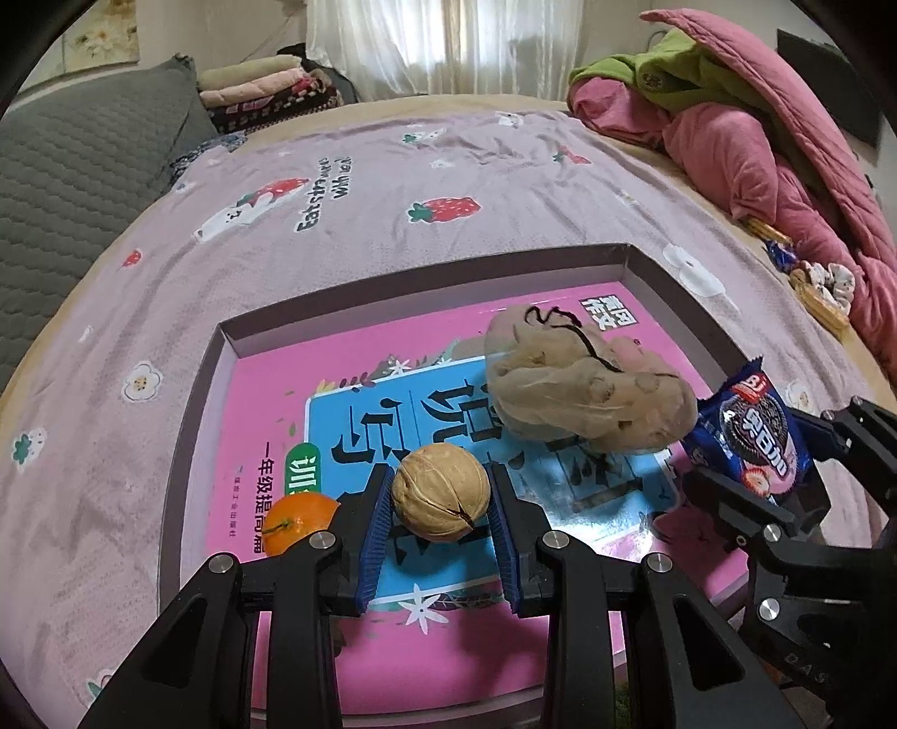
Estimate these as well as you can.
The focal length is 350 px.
Does moving the tan walnut to where the pink book is mean moving it farther from the camera or closer to the camera? Answer in JSON.
=> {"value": "farther"}
To bring the tan walnut over to the shallow purple box at column 225, row 342, does the robot need to move it down or up in the image? Answer in JSON.
=> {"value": "up"}
Is the tan walnut to the left or right of the shallow purple box at column 225, row 342 in the image? Answer in JSON.
=> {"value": "right"}
The shallow purple box at column 225, row 342 won't move. To reach it, does the orange at column 297, row 522 go up or down in the image? Answer in JSON.
=> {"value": "up"}
in the frame, does the tan walnut sit left or right of the orange at column 297, row 522? Answer in JSON.
=> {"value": "right"}
In comparison to the pink book, how is the orange at column 297, row 522 placed relative to the camera: closer or farther? Answer in JSON.
=> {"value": "closer"}
In the robot's view, is the tan walnut narrower than 60 mm? Answer in JSON.
=> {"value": true}
Thinking about the shallow purple box at column 225, row 342, would the tan walnut need to go farther away from the camera or closer to the camera to end up in the same spot? Answer in JSON.
=> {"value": "farther"}
